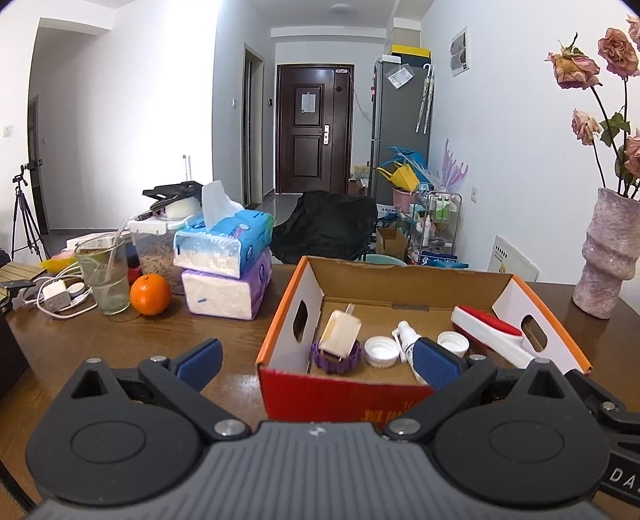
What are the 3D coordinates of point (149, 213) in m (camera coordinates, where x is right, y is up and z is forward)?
(-0.278, 0.087, 0.431)

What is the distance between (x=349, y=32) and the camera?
3.322 metres

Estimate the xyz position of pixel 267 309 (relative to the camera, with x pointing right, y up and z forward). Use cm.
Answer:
(-7.4, -6.2, 42.4)

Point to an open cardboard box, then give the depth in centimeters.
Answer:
(360, 390), 21.5 centimeters

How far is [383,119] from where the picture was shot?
2.594 metres

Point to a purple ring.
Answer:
(320, 358)

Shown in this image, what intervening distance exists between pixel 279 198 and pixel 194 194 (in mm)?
4004

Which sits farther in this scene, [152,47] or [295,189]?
[295,189]

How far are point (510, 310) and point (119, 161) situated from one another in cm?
331.2

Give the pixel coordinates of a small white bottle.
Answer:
[408,340]

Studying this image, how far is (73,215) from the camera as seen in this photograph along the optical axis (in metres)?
2.756

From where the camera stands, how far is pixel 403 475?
0.044m

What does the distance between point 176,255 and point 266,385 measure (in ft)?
0.776

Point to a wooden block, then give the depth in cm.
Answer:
(340, 332), 29.7 cm

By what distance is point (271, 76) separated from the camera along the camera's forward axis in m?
3.733

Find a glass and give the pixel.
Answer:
(104,280)

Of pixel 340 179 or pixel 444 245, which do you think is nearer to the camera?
pixel 444 245

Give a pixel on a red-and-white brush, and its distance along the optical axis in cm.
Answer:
[492, 332], 27.8 cm

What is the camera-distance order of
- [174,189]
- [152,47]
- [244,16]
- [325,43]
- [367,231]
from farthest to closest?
[325,43] → [244,16] → [152,47] → [367,231] → [174,189]

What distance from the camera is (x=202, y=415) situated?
62mm

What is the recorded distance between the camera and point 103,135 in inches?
91.68

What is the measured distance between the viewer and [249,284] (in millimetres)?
376

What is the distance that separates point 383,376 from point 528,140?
4.253ft
